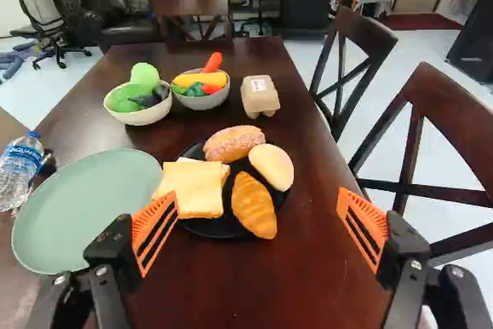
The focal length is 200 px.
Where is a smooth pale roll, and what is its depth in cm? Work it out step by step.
Pixel: (272, 165)
Opposite edges: (256, 145), (292, 183)
Apparent span = √((292 − 256)² + (183 − 145)²) = 52 px
True span ≈ 10.4 cm
Depth = focal length × true span ÷ apparent span = 200 × 10.4 ÷ 52 = 40.0 cm
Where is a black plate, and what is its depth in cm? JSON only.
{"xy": [212, 227], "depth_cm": 34.8}
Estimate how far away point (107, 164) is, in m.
0.444
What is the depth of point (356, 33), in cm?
73.2
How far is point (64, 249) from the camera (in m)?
0.324
